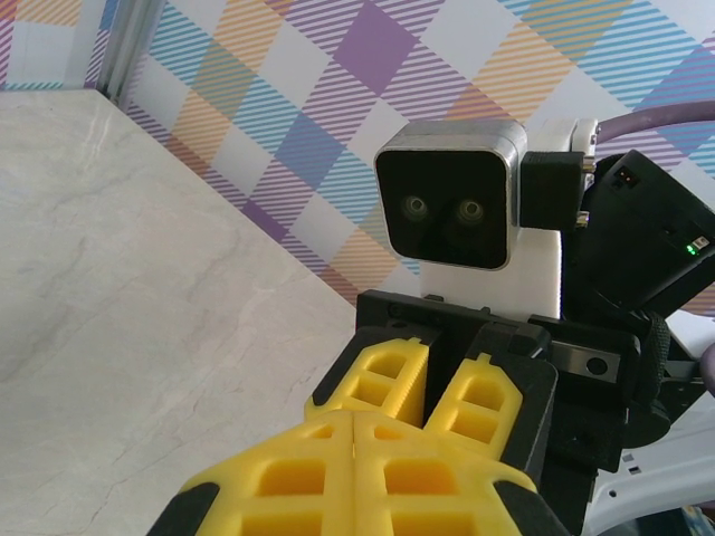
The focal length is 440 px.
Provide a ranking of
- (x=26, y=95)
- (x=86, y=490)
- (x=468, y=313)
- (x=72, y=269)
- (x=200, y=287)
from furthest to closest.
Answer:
(x=26, y=95) > (x=200, y=287) > (x=72, y=269) > (x=86, y=490) > (x=468, y=313)

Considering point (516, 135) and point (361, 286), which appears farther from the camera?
point (361, 286)

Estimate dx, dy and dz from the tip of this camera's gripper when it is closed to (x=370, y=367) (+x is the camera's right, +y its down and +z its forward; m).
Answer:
(0.005, -0.004, 0.044)

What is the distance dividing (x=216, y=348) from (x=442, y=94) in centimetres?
43.7

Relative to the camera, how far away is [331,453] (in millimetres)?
71

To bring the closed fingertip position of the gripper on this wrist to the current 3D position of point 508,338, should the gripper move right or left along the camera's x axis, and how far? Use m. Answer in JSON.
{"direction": "right", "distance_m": 0.048}

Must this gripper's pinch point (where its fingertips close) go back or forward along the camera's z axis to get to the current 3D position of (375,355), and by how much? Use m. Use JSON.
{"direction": "forward", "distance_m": 0.045}

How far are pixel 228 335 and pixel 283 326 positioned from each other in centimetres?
8.1

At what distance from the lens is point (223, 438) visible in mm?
405

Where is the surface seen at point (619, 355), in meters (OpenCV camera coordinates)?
(0.086, 0.028, 0.140)

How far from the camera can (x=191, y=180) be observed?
2.176ft

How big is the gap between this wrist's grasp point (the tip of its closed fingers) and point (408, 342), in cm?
5.5

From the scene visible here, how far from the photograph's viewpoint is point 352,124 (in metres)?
0.65

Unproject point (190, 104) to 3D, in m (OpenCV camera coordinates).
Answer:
(-0.264, -0.272, 0.718)

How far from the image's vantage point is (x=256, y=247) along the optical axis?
63.7 centimetres

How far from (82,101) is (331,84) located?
1.210 ft

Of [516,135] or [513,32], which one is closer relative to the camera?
[516,135]

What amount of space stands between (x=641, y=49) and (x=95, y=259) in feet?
2.17

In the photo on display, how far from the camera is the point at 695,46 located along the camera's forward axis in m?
0.50

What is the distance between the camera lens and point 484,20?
544 mm

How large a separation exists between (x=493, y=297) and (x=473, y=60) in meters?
0.51

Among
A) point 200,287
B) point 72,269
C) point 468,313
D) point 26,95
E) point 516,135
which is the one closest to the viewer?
point 516,135

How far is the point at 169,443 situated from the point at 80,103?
1.741 feet

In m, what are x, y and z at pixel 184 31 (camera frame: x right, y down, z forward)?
(-0.258, -0.369, 0.674)

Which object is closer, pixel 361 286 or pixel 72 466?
pixel 72 466

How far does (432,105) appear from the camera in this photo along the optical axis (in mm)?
600

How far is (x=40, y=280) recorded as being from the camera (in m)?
0.41
